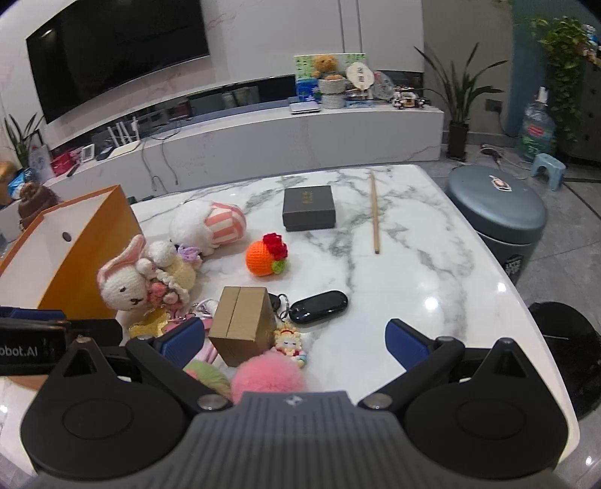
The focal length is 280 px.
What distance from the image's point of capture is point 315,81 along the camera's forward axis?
4.364ft

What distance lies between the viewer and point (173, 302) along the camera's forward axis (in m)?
0.30

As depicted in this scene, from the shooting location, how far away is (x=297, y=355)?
0.26m

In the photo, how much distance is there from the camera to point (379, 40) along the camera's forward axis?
118.7 centimetres

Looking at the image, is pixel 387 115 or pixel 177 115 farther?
pixel 177 115

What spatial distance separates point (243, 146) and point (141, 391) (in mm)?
1423

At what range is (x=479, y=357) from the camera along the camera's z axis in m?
0.08

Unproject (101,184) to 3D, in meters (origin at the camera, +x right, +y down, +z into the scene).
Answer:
(-1.157, -0.409, 1.353)

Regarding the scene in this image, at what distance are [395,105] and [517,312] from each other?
1.37 metres

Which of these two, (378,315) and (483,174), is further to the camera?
(483,174)

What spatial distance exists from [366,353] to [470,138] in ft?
6.47

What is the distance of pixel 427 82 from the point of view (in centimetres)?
134.9

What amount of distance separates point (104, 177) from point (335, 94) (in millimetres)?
1379

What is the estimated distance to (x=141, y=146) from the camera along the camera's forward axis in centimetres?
129.0

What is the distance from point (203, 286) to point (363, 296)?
20.0cm

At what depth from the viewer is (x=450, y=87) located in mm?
1237

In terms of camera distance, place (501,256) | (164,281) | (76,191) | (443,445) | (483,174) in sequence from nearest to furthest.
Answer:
(443,445), (164,281), (501,256), (483,174), (76,191)

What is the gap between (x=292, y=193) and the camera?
431 mm

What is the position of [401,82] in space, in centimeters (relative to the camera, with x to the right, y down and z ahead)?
(62.5, -101.2, 135.8)

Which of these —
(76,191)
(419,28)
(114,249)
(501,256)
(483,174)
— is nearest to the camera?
(114,249)

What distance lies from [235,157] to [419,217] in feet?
3.83

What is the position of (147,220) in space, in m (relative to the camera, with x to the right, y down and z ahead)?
(-0.290, -0.065, 0.496)

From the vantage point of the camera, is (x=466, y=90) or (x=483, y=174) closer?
(x=483, y=174)
